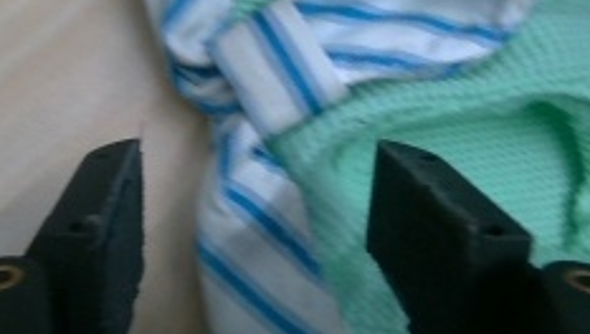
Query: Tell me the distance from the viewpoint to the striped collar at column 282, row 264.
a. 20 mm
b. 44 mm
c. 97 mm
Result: c.
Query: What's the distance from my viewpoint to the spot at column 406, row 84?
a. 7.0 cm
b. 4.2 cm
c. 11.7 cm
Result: c.
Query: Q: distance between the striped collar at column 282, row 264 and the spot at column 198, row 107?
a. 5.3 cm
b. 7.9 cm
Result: a.
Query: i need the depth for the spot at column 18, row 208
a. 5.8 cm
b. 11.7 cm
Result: b.
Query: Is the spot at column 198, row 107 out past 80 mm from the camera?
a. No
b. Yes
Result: b.
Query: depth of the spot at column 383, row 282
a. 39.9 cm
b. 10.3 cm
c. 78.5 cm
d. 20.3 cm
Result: b.
